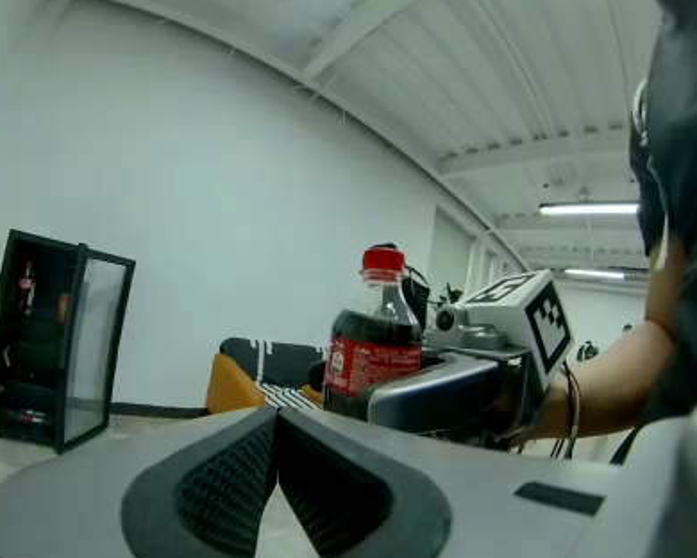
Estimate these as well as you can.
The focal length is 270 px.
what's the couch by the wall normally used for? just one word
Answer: sitting
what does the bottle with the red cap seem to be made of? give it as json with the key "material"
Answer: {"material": "plastic"}
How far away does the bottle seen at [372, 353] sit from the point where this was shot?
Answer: From the viewpoint of this photo, the bottle seen at [372, 353] is 0.5 feet away.
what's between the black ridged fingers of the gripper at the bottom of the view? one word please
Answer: nothing
